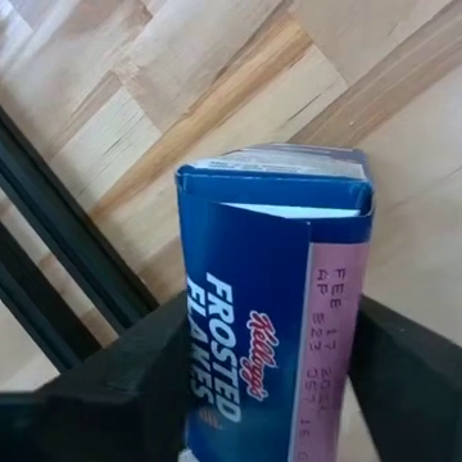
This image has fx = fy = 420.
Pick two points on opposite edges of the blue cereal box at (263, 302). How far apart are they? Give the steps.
True size ~ 3.6 cm
Opposite edges: (188, 302), (357, 302)
Size in the image = 357 - 188 = 169 px
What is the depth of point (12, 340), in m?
0.282
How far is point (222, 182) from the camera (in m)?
0.083
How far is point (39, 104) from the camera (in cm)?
23.9
